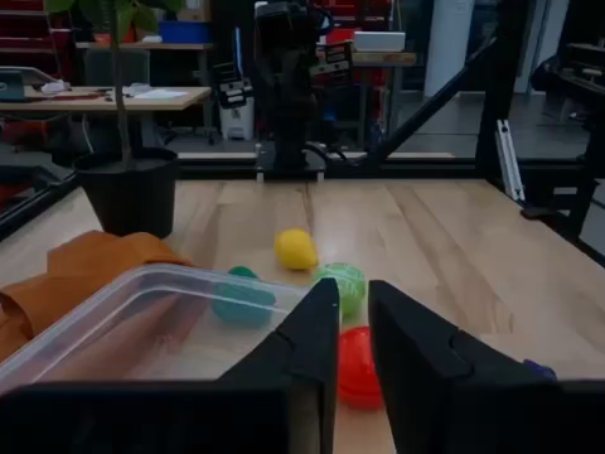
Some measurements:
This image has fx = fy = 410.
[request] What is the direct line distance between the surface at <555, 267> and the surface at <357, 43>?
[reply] approximately 210.9 centimetres
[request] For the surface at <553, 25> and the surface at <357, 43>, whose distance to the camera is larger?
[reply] the surface at <553, 25>
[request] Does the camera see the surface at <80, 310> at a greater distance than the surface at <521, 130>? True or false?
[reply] false
